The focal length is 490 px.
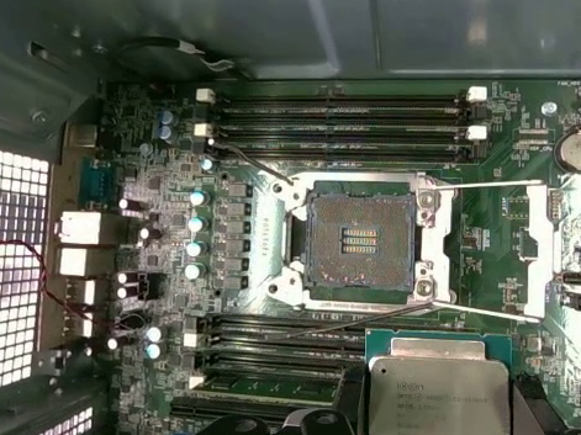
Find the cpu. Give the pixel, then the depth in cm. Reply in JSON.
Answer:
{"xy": [438, 415], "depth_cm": 13.9}

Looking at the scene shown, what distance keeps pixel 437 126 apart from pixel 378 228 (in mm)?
61

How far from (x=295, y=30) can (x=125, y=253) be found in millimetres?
154

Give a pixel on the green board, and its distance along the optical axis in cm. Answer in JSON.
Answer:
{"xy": [524, 249], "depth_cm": 23.4}

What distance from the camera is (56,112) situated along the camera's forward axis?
233 millimetres

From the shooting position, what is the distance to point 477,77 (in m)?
0.240

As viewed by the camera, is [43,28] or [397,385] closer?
[397,385]

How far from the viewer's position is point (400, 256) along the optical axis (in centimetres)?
24.6

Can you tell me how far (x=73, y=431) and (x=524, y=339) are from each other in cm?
22.8

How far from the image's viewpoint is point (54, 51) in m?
0.215

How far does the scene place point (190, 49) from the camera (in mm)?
237

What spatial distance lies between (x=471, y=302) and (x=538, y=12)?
136 millimetres

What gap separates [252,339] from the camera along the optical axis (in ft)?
0.862

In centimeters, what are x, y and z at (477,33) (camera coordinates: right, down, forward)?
(7.9, -7.7, 19.6)

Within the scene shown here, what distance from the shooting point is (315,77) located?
26.1 centimetres

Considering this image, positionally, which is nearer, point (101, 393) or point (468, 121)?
point (468, 121)

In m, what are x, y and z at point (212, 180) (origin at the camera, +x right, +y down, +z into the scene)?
(-0.042, -0.020, 0.272)

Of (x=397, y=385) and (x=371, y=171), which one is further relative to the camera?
(x=371, y=171)

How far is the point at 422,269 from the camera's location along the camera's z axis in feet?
0.789
